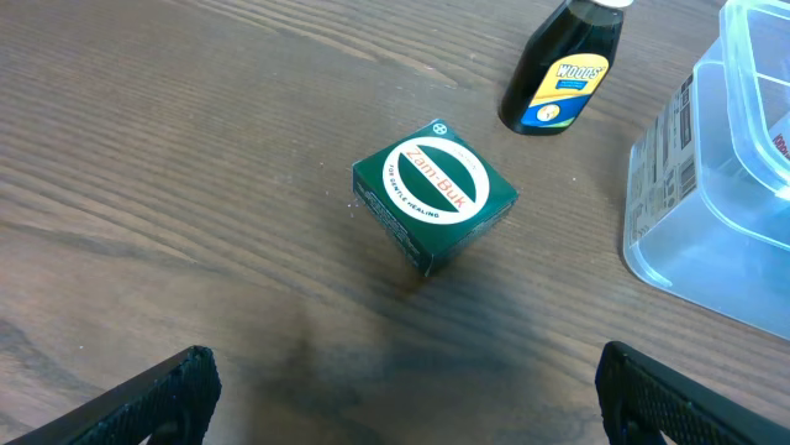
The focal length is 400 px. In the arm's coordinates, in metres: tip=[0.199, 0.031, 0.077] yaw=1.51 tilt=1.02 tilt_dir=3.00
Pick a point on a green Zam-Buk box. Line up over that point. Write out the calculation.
Green Zam-Buk box: pixel (428, 187)
Spot straight below the gripper: (366, 413)
Gap right in the image ≈ 0.025 m
Gap up in the image ≈ 0.103 m
Image right, in the arm's axes = (cos(yaw), sin(yaw)) = (cos(1.51), sin(1.51)) = (0.061, 0.998)
Image up, in the arm's axes = (-sin(yaw), cos(yaw)) = (-0.998, 0.061)
Move = gap right · image right + gap up · image up = 0.025 · (0.061, 0.998) + 0.103 · (-0.998, 0.061) = (-0.101, 0.031) m
Target = tip + move = (0.199, 0.031) + (-0.101, 0.031) = (0.098, 0.062) m
Length of the move = √((-0.101)² + 0.031²) = 0.106 m
Lined up to begin with (within 0.02 m)? 0.106 ≥ 0.02, so no
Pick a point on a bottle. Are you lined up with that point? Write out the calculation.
Bottle: pixel (565, 62)
Spot straight below the gripper: (366, 413)
Gap right in the image ≈ 0.098 m
Gap up in the image ≈ 0.172 m
Image right, in the arm's axes = (cos(yaw), sin(yaw)) = (cos(1.51), sin(1.51)) = (0.061, 0.998)
Image up, in the arm's axes = (-sin(yaw), cos(yaw)) = (-0.998, 0.061)
Move = gap right · image right + gap up · image up = 0.098 · (0.061, 0.998) + 0.172 · (-0.998, 0.061) = (-0.166, 0.108) m
Target = tip + move = (0.199, 0.031) + (-0.166, 0.108) = (0.033, 0.139) m
Length of the move = √((-0.166)² + 0.108²) = 0.198 m
Lined up (within 0.02 m)? 0.198 ≥ 0.02, so no
